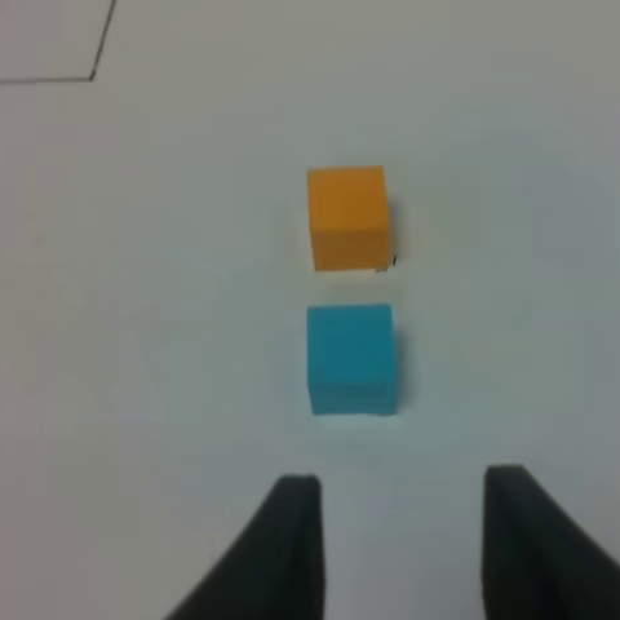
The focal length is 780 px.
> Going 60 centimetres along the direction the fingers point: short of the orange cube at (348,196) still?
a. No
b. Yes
a
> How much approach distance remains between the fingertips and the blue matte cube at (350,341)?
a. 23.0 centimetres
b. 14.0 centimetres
a
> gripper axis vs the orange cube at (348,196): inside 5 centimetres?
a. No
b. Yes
b
